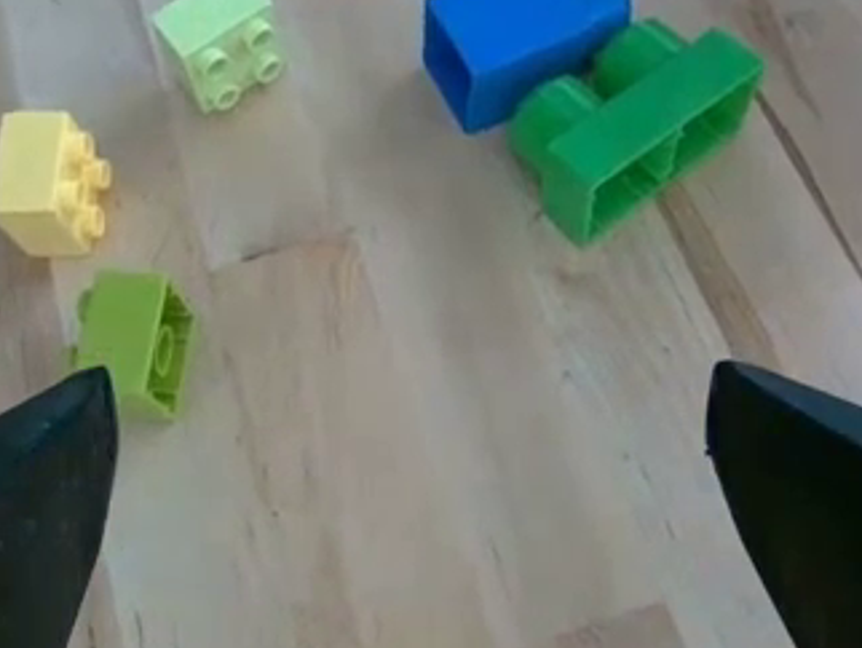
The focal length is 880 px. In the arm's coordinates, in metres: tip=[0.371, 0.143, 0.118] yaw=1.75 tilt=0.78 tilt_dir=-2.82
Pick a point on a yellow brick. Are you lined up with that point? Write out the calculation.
Yellow brick: pixel (49, 180)
Going straight down, the gripper lands at: (462, 534)
Error right in the picture ≈ -0.107 m
Error up in the picture ≈ 0.090 m
Picture right, in the arm's axes = (cos(yaw), sin(yaw)) = (cos(1.75), sin(1.75)) = (-0.178, 0.984)
Picture up, in the arm's axes = (-sin(yaw), cos(yaw)) = (-0.984, -0.178)
Move = error right × picture right + error up × picture up = -0.107 × (-0.178, 0.984) + 0.090 × (-0.984, -0.178) = (-0.070, -0.121) m
Target = tip + move = (0.371, 0.143) + (-0.070, -0.121) = (0.301, 0.022) m
Length of the move = √((-0.070)² + (-0.121)²) = 0.140 m
Lined up (within 0.02 m)? 0.140 ≥ 0.02, so no
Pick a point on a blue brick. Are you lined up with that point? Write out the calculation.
Blue brick: pixel (526, 20)
Going straight down, the gripper lands at: (462, 534)
Error right in the picture ≈ 0.026 m
Error up in the picture ≈ 0.138 m
Picture right, in the arm's axes = (cos(yaw), sin(yaw)) = (cos(1.75), sin(1.75)) = (-0.178, 0.984)
Picture up, in the arm's axes = (-sin(yaw), cos(yaw)) = (-0.984, -0.178)
Move = error right × picture right + error up × picture up = 0.026 × (-0.178, 0.984) + 0.138 × (-0.984, -0.178) = (-0.140, 0.001) m
Target = tip + move = (0.371, 0.143) + (-0.140, 0.001) = (0.231, 0.144) m
Length of the move = √((-0.140)² + 0.001²) = 0.140 m
Lined up (within 0.02 m)? 0.140 ≥ 0.02, so no
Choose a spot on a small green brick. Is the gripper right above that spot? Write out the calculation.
Small green brick: pixel (215, 30)
Going straight down, the gripper lands at: (462, 534)
Error right in the picture ≈ -0.064 m
Error up in the picture ≈ 0.138 m
Picture right, in the arm's axes = (cos(yaw), sin(yaw)) = (cos(1.75), sin(1.75)) = (-0.178, 0.984)
Picture up, in the arm's axes = (-sin(yaw), cos(yaw)) = (-0.984, -0.178)
Move = error right × picture right + error up × picture up = -0.064 × (-0.178, 0.984) + 0.138 × (-0.984, -0.178) = (-0.124, -0.088) m
Target = tip + move = (0.371, 0.143) + (-0.124, -0.088) = (0.247, 0.055) m
Length of the move = √((-0.124)² + (-0.088)²) = 0.152 m
Lined up (within 0.02 m)? 0.152 ≥ 0.02, so no
